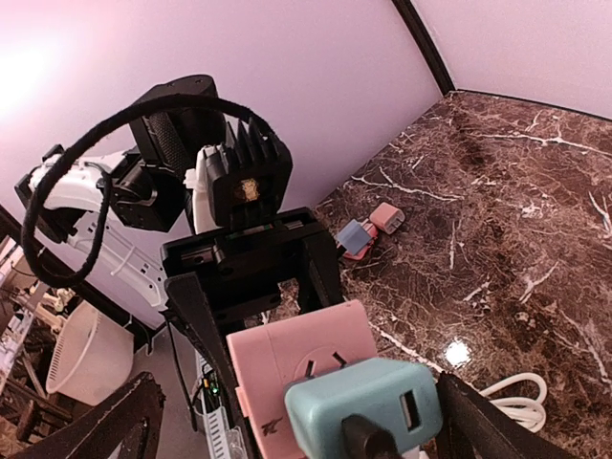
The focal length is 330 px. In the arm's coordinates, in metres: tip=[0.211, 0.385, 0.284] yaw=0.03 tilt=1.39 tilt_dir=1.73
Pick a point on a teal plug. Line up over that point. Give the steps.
Teal plug: pixel (392, 392)
Spot straight below the gripper: (299, 397)
Offset right in the picture ≈ 0.028 m
Offset up in the picture ≈ -0.005 m
Picture right, in the arm's axes = (cos(yaw), sin(yaw)) = (cos(0.03), sin(0.03)) = (1.000, 0.030)
Picture up, in the arm's axes = (-sin(yaw), cos(yaw)) = (-0.030, 1.000)
Move = offset right × picture right + offset up × picture up = 0.028 × (1.000, 0.030) + (-0.005) × (-0.030, 1.000) = (0.028, -0.004) m
Goal = tip + move = (0.211, 0.385) + (0.028, -0.004) = (0.239, 0.381) m
Length of the move = √(0.028² + (-0.004)²) = 0.028 m
Lined up already (within 0.02 m)? 0.028 ≥ 0.02, so no
